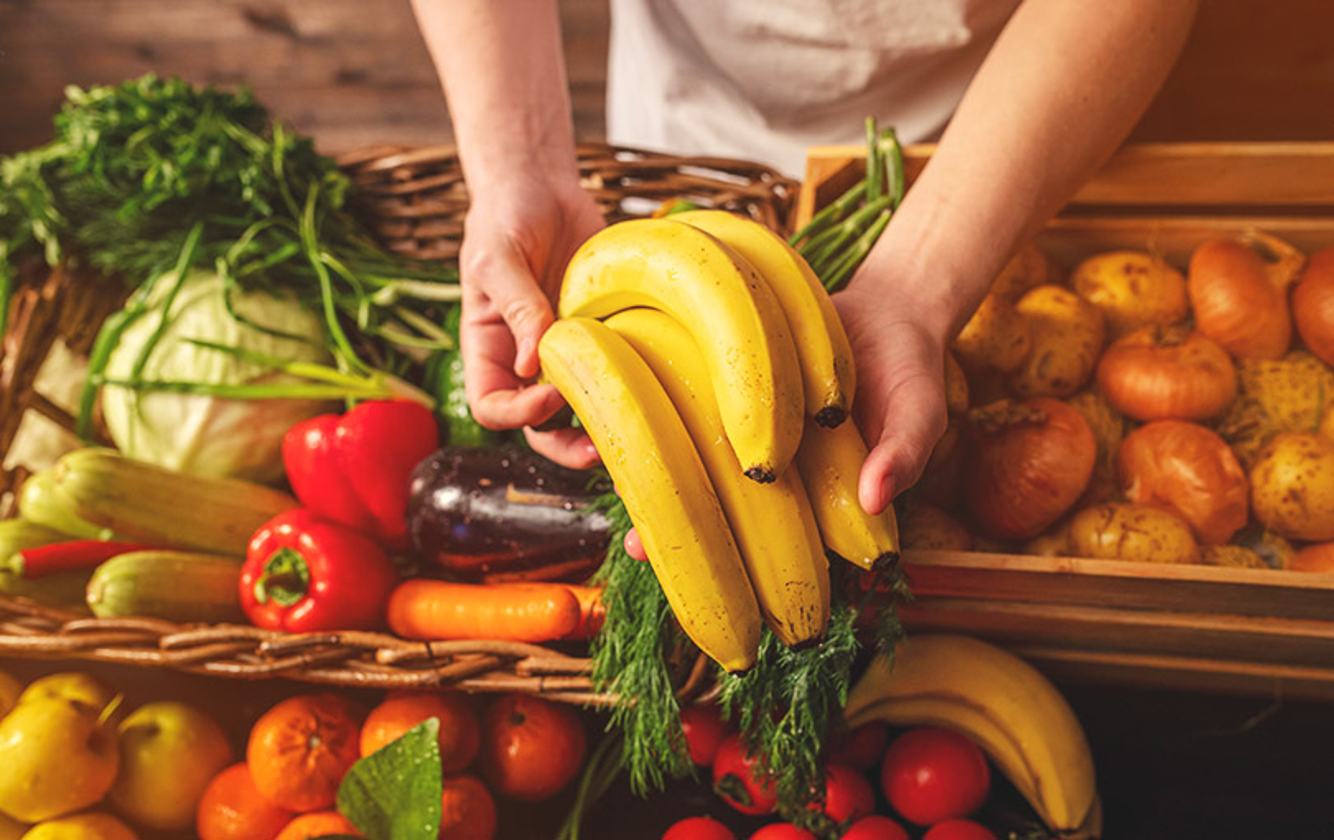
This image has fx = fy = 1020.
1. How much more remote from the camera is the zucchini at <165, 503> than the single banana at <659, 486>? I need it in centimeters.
~24.9 cm
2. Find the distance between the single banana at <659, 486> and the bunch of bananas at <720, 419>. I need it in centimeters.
~4.4 cm
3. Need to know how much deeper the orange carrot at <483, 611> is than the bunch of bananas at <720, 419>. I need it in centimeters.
~18.6 cm
